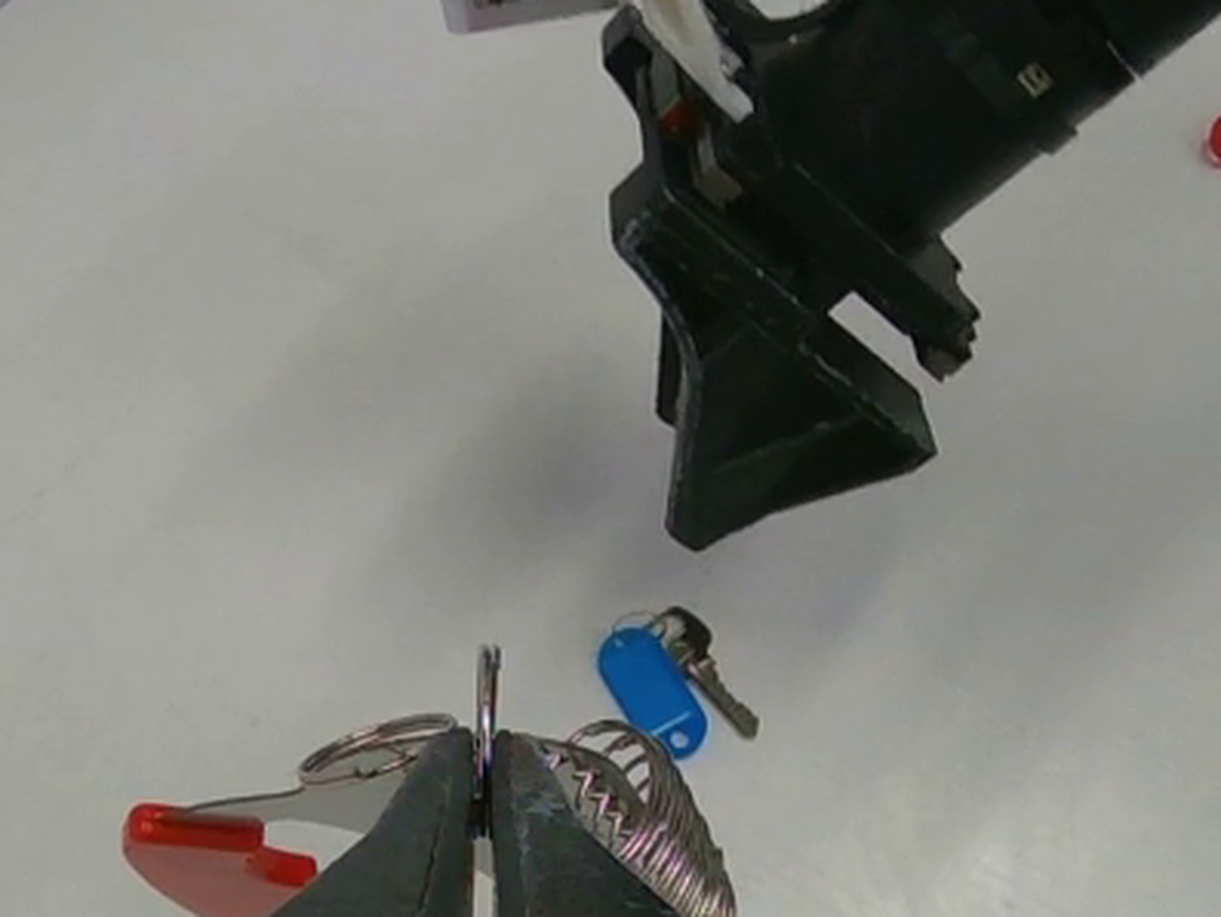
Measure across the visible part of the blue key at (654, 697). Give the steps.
Real span ≈ 4.7 cm
Edge pixels: (615, 631), (689, 755)
Apparent span = √((689 - 615)² + (755 - 631)²) = 144 px
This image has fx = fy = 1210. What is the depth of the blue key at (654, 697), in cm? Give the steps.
Distance = focal length · real span / apparent span = 1210 · 4.7 / 144 = 39.5 cm
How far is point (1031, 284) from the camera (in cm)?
44.5
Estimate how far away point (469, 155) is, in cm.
51.9
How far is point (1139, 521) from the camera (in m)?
0.398
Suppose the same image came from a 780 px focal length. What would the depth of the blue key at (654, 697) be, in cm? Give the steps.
Distance = focal length · real span / apparent span = 780 · 4.7 / 144 = 25.5 cm
